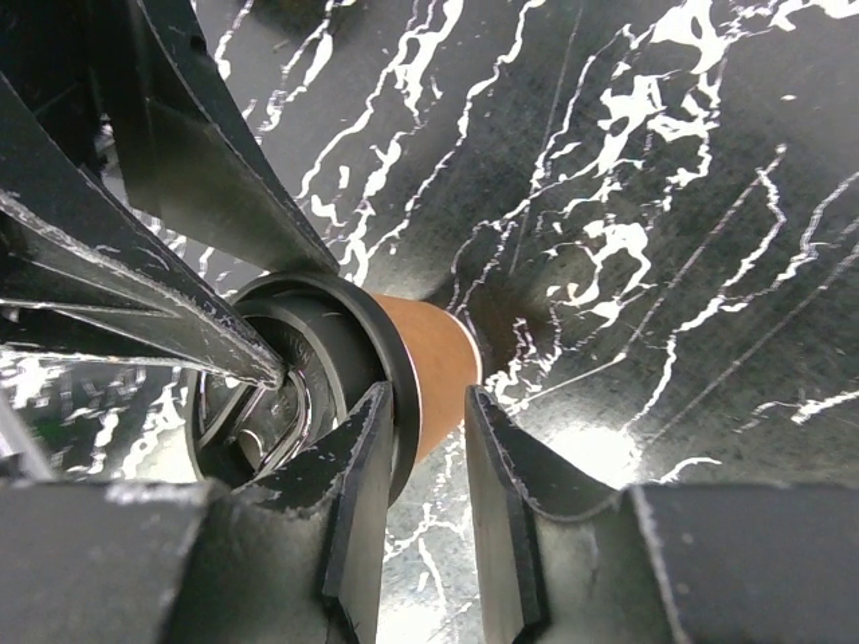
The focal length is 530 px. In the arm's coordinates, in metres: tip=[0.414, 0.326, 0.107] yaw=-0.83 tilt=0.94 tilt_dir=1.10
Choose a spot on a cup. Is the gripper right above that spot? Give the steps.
Cup: at (436, 364)
Going straight down, the gripper lands at: (522, 368)
Offset right in the picture ≈ -0.013 m
Offset up in the picture ≈ 0.006 m
Picture right, in the arm's axes = (cos(yaw), sin(yaw)) = (cos(-0.83), sin(-0.83)) = (0.675, -0.738)
Picture up, in the arm's axes = (-sin(yaw), cos(yaw)) = (0.738, 0.675)
Move = offset right × picture right + offset up × picture up = -0.013 × (0.675, -0.738) + 0.006 × (0.738, 0.675) = (-0.004, 0.014) m
New position = tip + move = (0.414, 0.326) + (-0.004, 0.014) = (0.410, 0.340) m
Length of the move = √((-0.004)² + 0.014²) = 0.015 m
Lined up (within 0.02 m)? 0.015 < 0.02, so yes
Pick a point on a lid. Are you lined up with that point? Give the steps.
Lid: at (316, 349)
Going straight down, the gripper lands at: (522, 368)
Offset right in the picture ≈ -0.028 m
Offset up in the picture ≈ 0.014 m
Picture right, in the arm's axes = (cos(yaw), sin(yaw)) = (cos(-0.83), sin(-0.83)) = (0.675, -0.738)
Picture up, in the arm's axes = (-sin(yaw), cos(yaw)) = (0.738, 0.675)
Move = offset right × picture right + offset up × picture up = -0.028 × (0.675, -0.738) + 0.014 × (0.738, 0.675) = (-0.009, 0.030) m
New position = tip + move = (0.414, 0.326) + (-0.009, 0.030) = (0.405, 0.356) m
Length of the move = √((-0.009)² + 0.030²) = 0.031 m
Lined up (within 0.02 m)? 0.031 ≥ 0.02, so no
